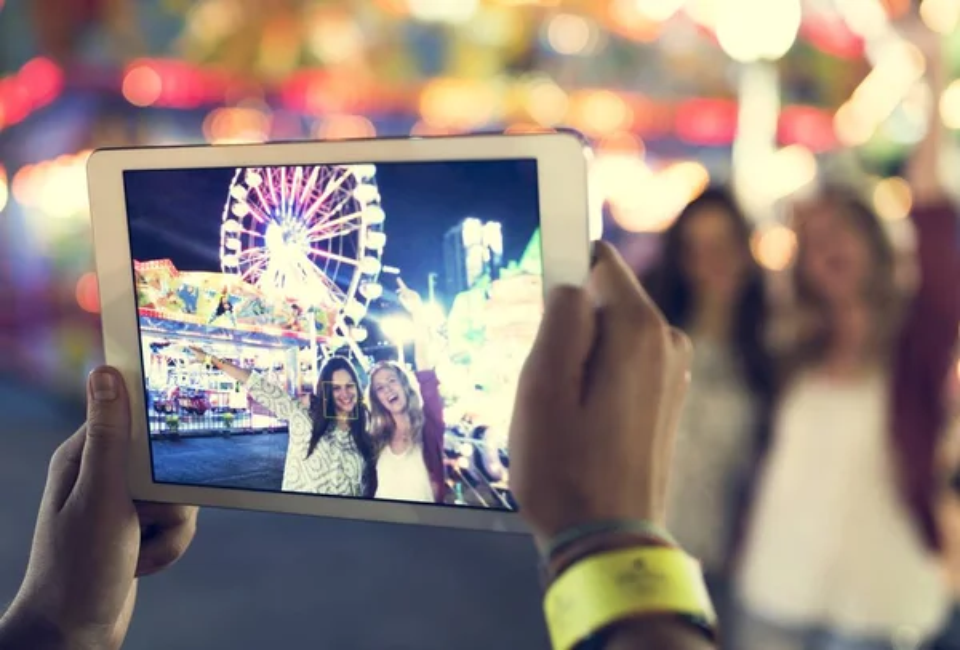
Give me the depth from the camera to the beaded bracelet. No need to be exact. 67 centimetres
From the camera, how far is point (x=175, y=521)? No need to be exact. 89 centimetres
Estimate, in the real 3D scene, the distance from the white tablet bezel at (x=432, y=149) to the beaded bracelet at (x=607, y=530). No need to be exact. 21 centimetres
